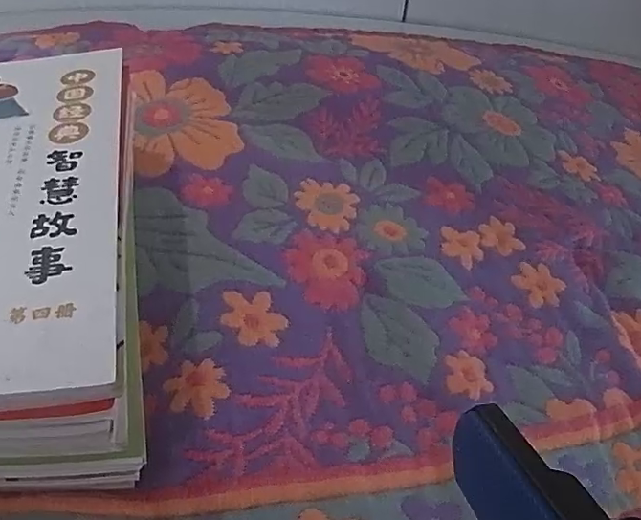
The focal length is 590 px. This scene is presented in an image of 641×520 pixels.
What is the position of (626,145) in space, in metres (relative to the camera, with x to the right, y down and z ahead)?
(0.268, -0.093, 0.453)

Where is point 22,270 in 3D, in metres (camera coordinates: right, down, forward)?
(-0.097, 0.004, 0.174)

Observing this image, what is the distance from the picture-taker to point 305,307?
0.266 metres

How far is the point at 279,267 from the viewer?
281 mm

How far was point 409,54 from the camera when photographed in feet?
1.664

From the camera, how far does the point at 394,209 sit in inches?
13.19

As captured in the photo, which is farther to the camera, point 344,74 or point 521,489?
point 344,74

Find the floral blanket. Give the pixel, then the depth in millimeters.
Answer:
(450, 223), 334 millimeters

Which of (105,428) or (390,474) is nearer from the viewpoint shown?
(105,428)

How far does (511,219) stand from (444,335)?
113 mm

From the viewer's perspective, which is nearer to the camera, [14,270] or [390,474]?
[14,270]

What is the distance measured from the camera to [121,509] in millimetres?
179

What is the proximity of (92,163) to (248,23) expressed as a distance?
14.71 inches

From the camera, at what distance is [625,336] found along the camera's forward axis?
28.7cm

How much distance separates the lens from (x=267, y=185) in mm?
330

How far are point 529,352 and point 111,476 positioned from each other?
196mm

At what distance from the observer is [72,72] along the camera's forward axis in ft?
0.916

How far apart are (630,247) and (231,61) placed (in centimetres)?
32.2
